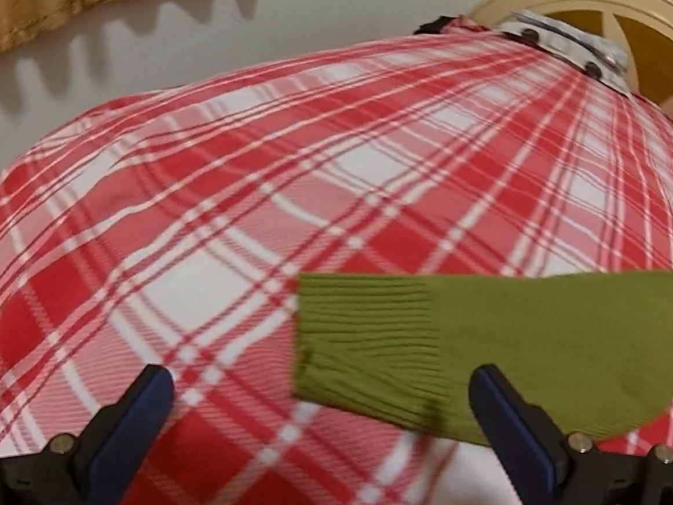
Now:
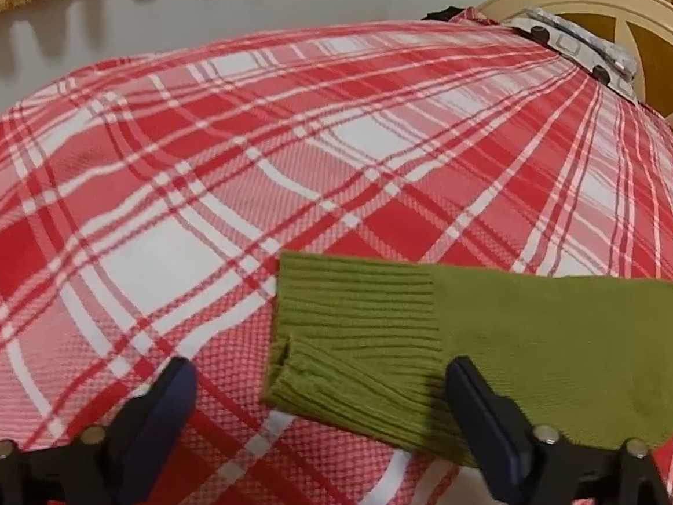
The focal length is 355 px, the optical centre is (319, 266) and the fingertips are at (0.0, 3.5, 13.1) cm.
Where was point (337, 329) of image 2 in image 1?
[351, 334]
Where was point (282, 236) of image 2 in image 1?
[298, 260]
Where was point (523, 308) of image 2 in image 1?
[513, 307]
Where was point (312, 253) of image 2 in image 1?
[325, 273]
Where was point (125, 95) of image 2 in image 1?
[145, 138]
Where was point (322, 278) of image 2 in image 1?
[335, 293]
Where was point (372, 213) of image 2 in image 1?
[374, 234]
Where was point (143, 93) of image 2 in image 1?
[162, 135]
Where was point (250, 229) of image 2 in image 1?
[271, 255]
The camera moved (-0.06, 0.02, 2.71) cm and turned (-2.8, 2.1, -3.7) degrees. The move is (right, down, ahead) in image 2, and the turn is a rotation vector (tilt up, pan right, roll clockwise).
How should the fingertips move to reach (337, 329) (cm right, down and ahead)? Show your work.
In image 1: (351, 334)
Lens distortion: too large to triangulate
Depth by eye ≈ 12.6 cm
Right of the camera = (x - centre x) * depth / focal length = (337 - 319) * 12.6 / 355 = 0.6 cm
Down from the camera = (y - centre y) * depth / focal length = (329 - 266) * 12.6 / 355 = 2.2 cm
From the fingertips = (right, down, depth) - fingertips = (0.6, 2.2, 12.6) - (0.0, 3.5, 13.1) = (0.6, -1.3, -0.5) cm
Between the fingers? maybe
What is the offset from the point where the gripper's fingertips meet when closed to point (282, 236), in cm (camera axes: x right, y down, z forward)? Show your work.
In image 1: (298, 260)
Lens distortion: small
With the camera's turn undone = (298, 260) rotated by (2.8, -2.1, 3.7) degrees = (286, 241)
Shift in y = 241 - 236 = 5 px, too small to triangulate
Depth by eye ≈ 15.2 cm
Right of the camera = (x - centre x) * depth / focal length = (282 - 319) * 15.2 / 355 = -1.6 cm
Down from the camera = (y - centre y) * depth / focal length = (236 - 266) * 15.2 / 355 = -1.3 cm
From the fingertips = (right, down, depth) - fingertips = (-1.6, -1.3, 15.2) - (0.0, 3.5, 13.1) = (-1.6, -4.8, 2.1) cm
Between the fingers? no
